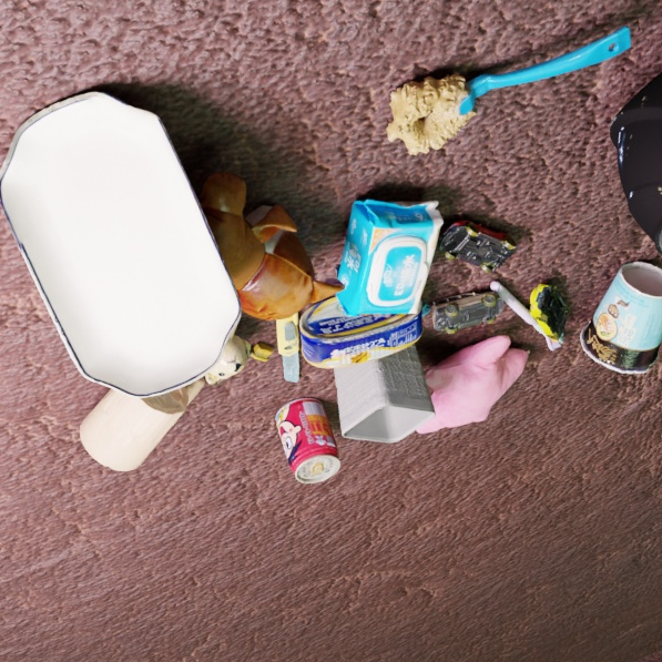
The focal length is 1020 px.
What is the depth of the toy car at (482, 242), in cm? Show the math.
Edge pixels: (443, 231), (510, 256)
Real span ≈ 8.3 cm
Span in the image = √((510 - 443)² + (256 - 231)²) = 72 px
Distance = focal length · real span / span in the image = 1020 · 8.3 / 72 = 117.6 cm
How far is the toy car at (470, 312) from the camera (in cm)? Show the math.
Edge pixels: (429, 326), (502, 304)
Real span ≈ 9.5 cm
Span in the image = √((502 - 429)² + (326 - 304)²) = 76 px
Distance = focal length · real span / span in the image = 1020 · 9.5 / 76 = 127.5 cm
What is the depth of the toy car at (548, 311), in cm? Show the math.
Edge pixels: (548, 283), (548, 337)
Real span ≈ 7.0 cm
Span in the image = 337 - 283 = 54 px
Distance = focal length · real span / span in the image = 1020 · 7.0 / 54 = 132.2 cm
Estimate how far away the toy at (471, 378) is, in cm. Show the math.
Edge pixels: (416, 429), (525, 367)
Real span ≈ 16.9 cm
Span in the image = √((525 - 416)² + (429 - 367)²) = 125 px
Distance = focal length · real span / span in the image = 1020 · 16.9 / 125 = 137.9 cm
